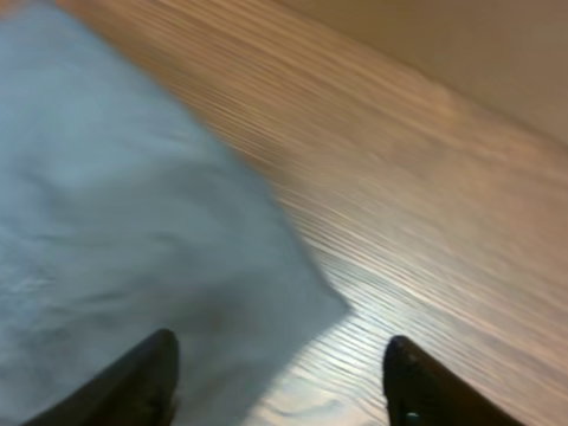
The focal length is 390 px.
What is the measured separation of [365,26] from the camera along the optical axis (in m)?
0.281

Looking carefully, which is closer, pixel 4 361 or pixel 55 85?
pixel 4 361

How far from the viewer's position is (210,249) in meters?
0.269

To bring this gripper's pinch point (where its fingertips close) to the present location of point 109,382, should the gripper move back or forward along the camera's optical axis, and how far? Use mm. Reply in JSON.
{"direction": "back", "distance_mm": 30}

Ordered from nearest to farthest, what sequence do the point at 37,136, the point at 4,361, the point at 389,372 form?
the point at 389,372 < the point at 4,361 < the point at 37,136

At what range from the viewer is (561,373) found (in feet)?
0.884

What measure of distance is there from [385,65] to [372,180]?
0.094 m

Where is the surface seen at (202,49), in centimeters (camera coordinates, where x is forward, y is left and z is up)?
(29.9, 6.3, 12.8)

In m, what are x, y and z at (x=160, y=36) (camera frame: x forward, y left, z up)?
(0.300, 0.097, 0.139)

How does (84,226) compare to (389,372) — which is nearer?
(389,372)

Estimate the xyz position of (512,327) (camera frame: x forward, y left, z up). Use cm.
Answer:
(27.3, -16.4, -8.2)

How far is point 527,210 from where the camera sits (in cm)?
28.9

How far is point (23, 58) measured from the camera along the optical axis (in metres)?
0.283

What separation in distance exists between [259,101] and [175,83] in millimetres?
66

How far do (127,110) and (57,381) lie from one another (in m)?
0.191

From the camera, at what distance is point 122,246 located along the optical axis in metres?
0.264

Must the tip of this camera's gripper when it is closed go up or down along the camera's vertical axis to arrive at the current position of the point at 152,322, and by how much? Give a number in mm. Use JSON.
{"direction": "down", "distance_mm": 40}

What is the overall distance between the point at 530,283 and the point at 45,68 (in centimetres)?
39.2

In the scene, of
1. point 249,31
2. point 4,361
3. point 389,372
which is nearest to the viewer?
point 389,372

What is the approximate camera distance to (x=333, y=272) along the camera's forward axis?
0.899ft

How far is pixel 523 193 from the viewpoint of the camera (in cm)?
29.2

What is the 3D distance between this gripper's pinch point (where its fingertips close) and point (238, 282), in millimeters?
176

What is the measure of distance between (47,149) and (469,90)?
310 mm

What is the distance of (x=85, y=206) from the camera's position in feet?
0.876

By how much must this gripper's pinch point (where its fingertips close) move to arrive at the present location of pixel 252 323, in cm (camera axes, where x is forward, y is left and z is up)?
(16.9, 2.1, -4.2)

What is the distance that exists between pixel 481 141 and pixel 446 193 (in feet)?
0.171

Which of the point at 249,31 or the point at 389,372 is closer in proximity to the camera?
the point at 389,372
